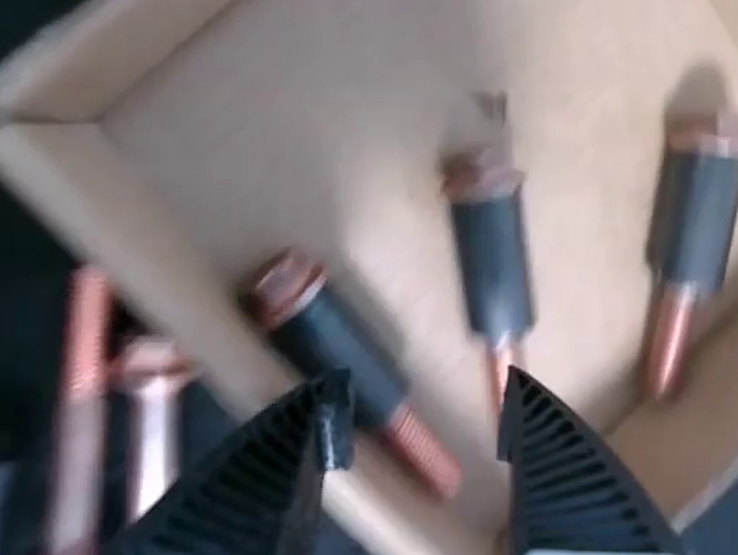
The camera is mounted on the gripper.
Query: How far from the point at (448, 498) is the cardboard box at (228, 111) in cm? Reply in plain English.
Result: They're about 11.9 cm apart.
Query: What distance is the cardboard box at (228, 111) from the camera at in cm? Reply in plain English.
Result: 15.5 cm or so.
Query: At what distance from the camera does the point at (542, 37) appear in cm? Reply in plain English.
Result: The camera is 16.7 cm from the point at (542, 37).
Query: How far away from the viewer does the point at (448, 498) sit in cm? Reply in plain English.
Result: 17.9 cm from the camera.
